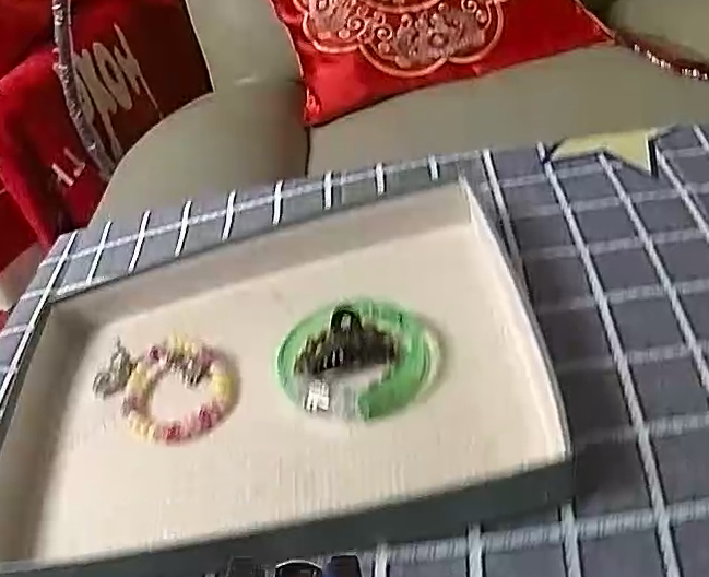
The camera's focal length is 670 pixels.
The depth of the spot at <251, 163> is 0.74 metres.
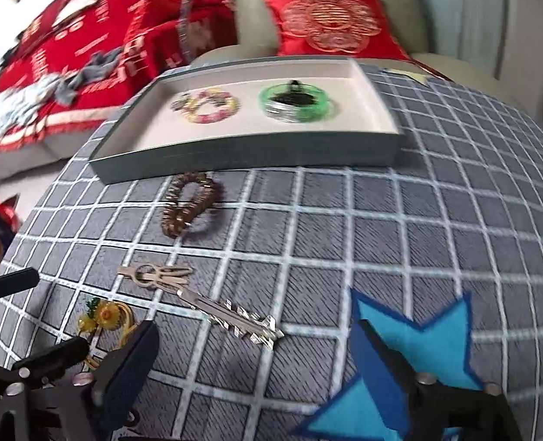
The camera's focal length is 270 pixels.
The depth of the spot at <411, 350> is 0.12 metres.
